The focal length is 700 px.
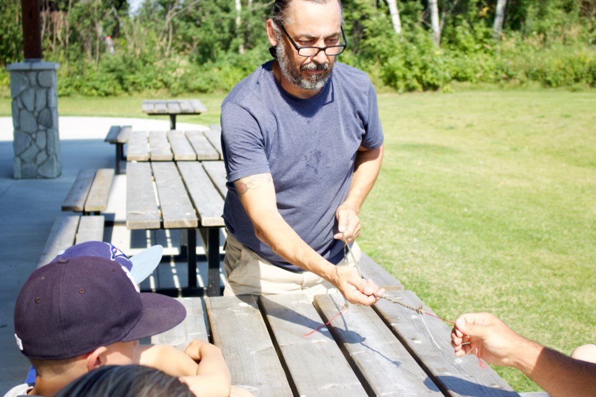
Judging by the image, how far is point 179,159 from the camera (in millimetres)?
5621

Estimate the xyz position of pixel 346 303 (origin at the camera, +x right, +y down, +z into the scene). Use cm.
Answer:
(18, 39, 258)

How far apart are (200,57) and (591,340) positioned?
1971cm

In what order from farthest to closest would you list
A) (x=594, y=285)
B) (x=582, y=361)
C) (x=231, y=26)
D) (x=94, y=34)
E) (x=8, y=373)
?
(x=231, y=26), (x=94, y=34), (x=594, y=285), (x=8, y=373), (x=582, y=361)

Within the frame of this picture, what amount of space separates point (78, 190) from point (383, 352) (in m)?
4.00

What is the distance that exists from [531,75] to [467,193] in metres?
12.8

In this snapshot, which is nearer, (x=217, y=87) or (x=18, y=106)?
(x=18, y=106)

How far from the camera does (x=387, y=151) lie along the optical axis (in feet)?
35.6

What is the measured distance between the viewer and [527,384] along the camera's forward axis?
12.0ft

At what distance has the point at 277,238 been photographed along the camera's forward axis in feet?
7.73

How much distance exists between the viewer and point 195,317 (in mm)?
2477

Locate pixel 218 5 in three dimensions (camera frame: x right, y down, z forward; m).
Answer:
(-2.73, -6.59, 23.83)

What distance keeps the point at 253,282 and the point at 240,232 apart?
0.69 feet

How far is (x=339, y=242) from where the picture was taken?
2.87 meters

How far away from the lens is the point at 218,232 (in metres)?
4.12

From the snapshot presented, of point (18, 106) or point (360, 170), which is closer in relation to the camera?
point (360, 170)

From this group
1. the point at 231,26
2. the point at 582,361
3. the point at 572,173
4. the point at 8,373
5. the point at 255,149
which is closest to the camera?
the point at 582,361

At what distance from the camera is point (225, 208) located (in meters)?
2.96

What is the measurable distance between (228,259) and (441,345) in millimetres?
1066

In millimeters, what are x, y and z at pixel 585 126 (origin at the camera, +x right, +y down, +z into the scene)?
(5093, -1272, 12367)

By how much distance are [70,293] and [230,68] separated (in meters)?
19.7

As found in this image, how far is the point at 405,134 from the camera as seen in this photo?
12859mm

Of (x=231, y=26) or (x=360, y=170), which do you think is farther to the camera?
(x=231, y=26)
